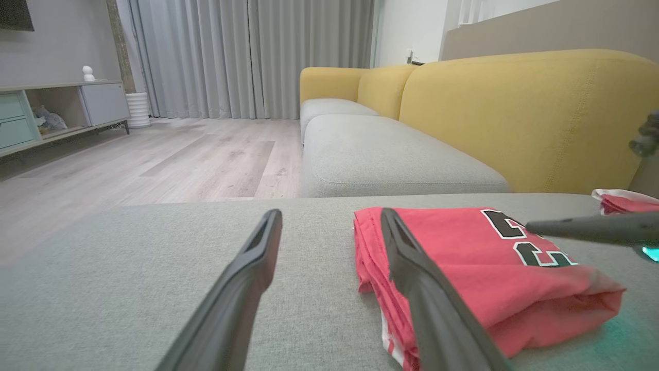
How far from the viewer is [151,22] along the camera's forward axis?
9.485 ft

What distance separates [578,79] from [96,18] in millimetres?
3672

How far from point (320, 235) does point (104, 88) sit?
2729 mm

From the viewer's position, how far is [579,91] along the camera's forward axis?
1.845 feet

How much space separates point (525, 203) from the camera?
436 mm

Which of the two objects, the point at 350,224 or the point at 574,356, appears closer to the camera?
the point at 574,356

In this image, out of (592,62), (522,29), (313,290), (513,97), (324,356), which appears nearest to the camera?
(324,356)

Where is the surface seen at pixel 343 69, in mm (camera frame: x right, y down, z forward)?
(142, -1327, 2621)

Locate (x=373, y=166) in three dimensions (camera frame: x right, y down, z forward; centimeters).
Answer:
(11.4, -7.7, 65.5)

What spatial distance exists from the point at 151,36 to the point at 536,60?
12.782 ft

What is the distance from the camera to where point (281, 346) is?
18.4 cm

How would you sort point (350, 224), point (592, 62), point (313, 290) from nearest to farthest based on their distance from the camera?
point (313, 290), point (350, 224), point (592, 62)

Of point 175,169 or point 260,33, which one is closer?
point 175,169

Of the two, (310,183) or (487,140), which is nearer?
(310,183)

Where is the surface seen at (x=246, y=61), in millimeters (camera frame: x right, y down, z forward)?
(-1066, -1734, 3185)

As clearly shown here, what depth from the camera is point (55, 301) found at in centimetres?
21.6

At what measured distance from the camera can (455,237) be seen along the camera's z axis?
0.24m

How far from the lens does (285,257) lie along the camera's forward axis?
0.27 meters

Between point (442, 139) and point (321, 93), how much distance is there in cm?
186.4

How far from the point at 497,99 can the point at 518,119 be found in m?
0.12

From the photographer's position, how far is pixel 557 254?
0.23m

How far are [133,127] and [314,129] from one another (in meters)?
2.60

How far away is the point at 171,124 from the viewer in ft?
9.66
